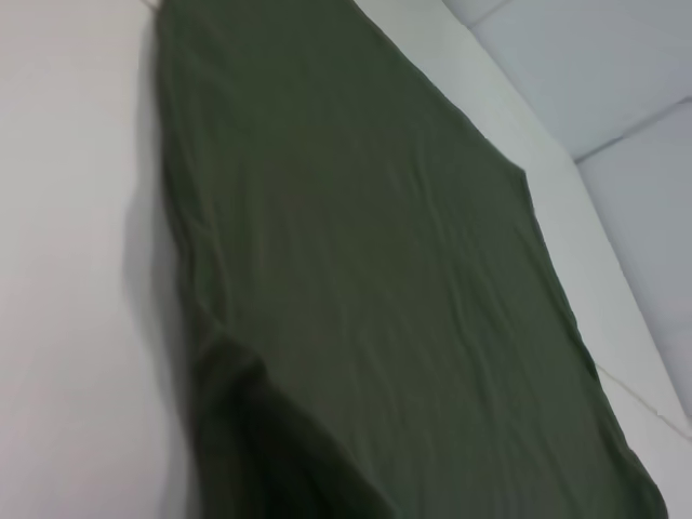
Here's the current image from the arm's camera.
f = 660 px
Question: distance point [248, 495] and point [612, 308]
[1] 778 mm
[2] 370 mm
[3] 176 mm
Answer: 1

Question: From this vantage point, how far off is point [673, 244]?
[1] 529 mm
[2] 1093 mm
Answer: 2

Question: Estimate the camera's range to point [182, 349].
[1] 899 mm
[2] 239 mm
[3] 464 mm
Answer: 2

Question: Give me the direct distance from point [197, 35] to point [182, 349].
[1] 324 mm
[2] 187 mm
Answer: 2

